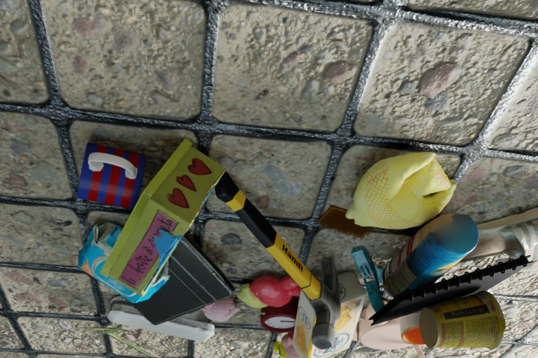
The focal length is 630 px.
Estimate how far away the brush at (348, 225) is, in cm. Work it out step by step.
Edges: (322, 214), (394, 234)
Actual size parallel to the image plane ≈ 11.7 cm
Apparent size = sqrt((394 - 322)^2 + (234 - 214)^2) = 75 px
Depth = focal length * actual size / apparent size = 630 * 11.7 / 75 = 98.3 cm
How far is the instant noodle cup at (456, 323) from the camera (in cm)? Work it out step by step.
Edges: (419, 320), (505, 320)
Actual size parallel to the image plane ≈ 14.3 cm
Apparent size = 505 - 419 = 86 px
Depth = focal length * actual size / apparent size = 630 * 14.3 / 86 = 104.8 cm
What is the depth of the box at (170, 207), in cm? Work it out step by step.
Edges: (202, 152), (120, 282)
Actual size parallel to the image plane ≈ 21.4 cm
Apparent size = sqrt((202 - 120)^2 + (282 - 152)^2) = 154 px
Depth = focal length * actual size / apparent size = 630 * 21.4 / 154 = 87.5 cm
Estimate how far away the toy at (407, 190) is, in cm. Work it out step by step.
Edges: (347, 209), (456, 187)
Actual size parallel to the image plane ≈ 15.7 cm
Apparent size = sqrt((456 - 347)^2 + (209 - 187)^2) = 111 px
Depth = focal length * actual size / apparent size = 630 * 15.7 / 111 = 89.1 cm
